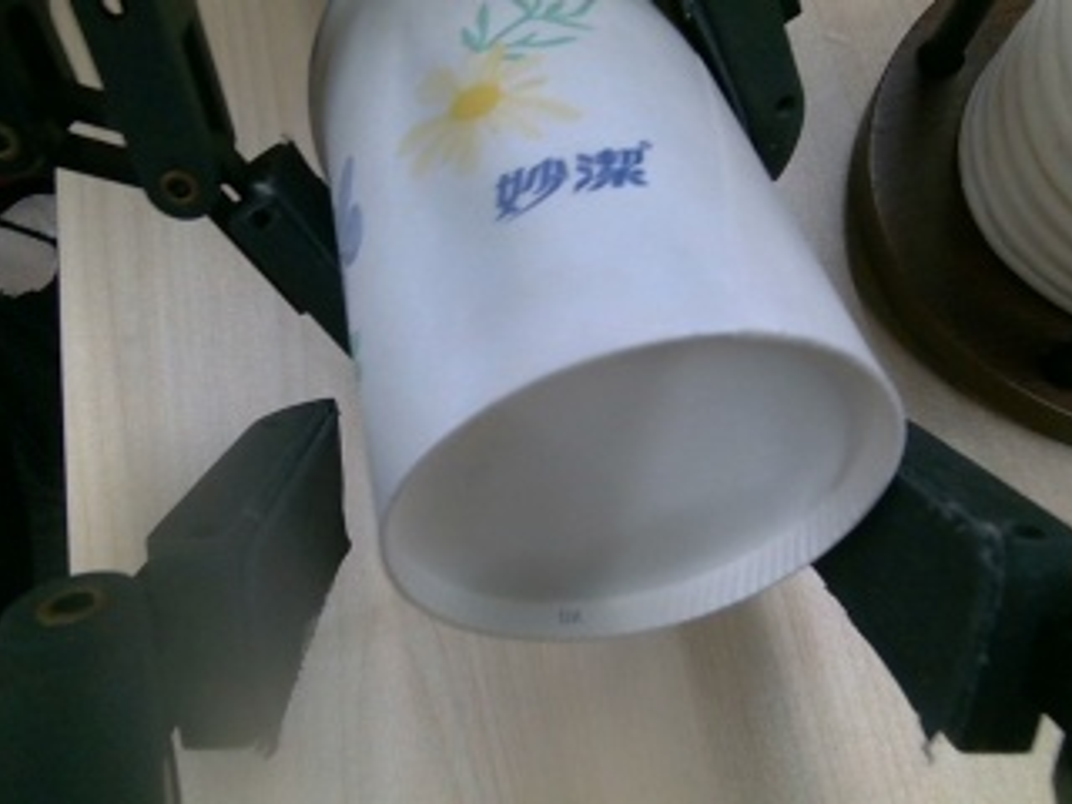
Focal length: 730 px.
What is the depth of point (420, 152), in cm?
7.7
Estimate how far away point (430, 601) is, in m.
0.07
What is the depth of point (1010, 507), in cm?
7.6
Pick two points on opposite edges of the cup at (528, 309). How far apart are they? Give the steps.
Physical size ~ 4.1 cm
Opposite edges: (354, 338), (820, 262)
Size in pixels = sqrt((820 - 354)**2 + (338 - 262)**2) = 472 px
